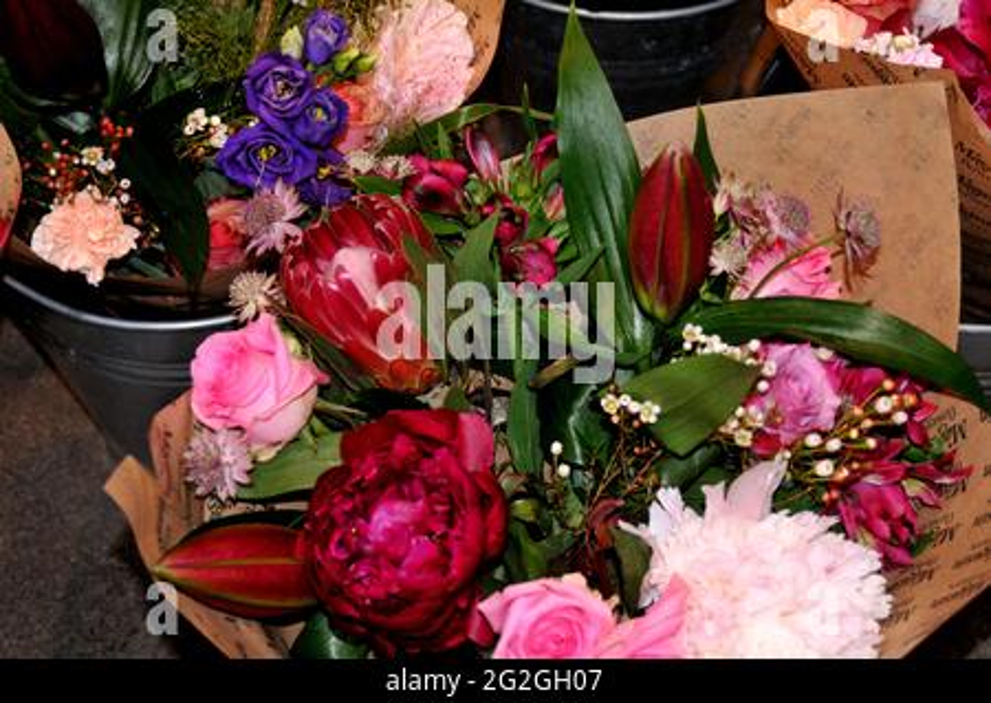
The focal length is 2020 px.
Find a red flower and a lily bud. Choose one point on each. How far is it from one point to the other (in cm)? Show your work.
Red flower: at (406, 530), depth ≈ 88.4 cm
Lily bud: at (670, 234), depth ≈ 93.4 cm
Difference across the image ≈ 17.8 cm
Depth difference = 93.4 − 88.4 = 5.0 cm
Distance = √(difference across the image² + depth difference²) = √(17.8² + 5.0²) = 18.5 cm
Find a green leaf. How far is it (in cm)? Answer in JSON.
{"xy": [597, 177], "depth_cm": 100.6}
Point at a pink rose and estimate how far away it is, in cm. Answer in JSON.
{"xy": [549, 620], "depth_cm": 90.0}
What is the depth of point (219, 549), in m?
0.93
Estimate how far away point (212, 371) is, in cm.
97.1
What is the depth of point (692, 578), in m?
0.92
